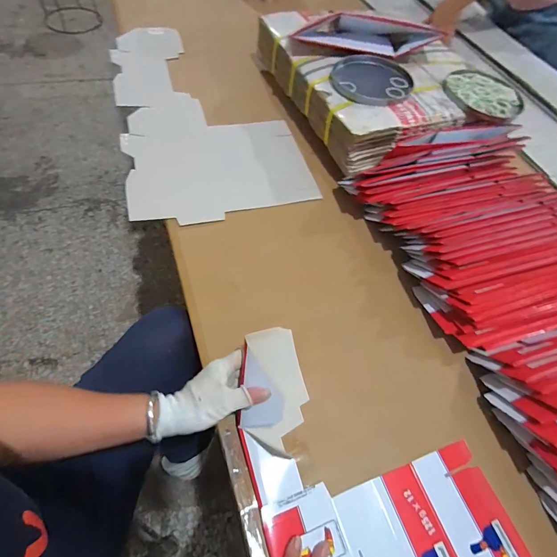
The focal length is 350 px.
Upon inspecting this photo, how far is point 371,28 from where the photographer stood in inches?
31.19

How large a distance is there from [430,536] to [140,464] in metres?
0.397

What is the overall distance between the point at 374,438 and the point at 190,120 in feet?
2.462

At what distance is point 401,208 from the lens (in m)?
0.623

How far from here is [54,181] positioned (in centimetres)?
165.1

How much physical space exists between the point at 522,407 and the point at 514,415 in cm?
1.4

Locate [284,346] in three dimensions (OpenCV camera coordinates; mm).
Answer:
(9, 98, 498)

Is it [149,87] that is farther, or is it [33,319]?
[33,319]

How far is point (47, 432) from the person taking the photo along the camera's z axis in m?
0.355

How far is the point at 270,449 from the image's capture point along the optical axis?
17.37 inches

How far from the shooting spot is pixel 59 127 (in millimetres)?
1827

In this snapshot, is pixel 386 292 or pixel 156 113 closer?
pixel 386 292

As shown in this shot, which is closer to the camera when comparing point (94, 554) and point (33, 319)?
point (94, 554)

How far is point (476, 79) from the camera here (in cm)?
75.9

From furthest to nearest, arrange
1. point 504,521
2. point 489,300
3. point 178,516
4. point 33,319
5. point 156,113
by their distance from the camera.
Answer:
point 33,319, point 178,516, point 156,113, point 489,300, point 504,521

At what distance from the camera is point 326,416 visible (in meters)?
0.484

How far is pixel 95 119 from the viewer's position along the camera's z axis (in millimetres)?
1844

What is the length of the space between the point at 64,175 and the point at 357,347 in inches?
66.87

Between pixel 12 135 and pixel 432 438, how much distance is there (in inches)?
89.03

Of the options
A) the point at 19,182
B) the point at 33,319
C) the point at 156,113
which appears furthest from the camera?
the point at 19,182

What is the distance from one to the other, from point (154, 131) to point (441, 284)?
2.195 feet

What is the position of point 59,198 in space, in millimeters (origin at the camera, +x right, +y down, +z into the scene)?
(-999, -363, 1588)

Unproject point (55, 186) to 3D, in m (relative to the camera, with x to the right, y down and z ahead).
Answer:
(-1.035, -0.426, 1.613)
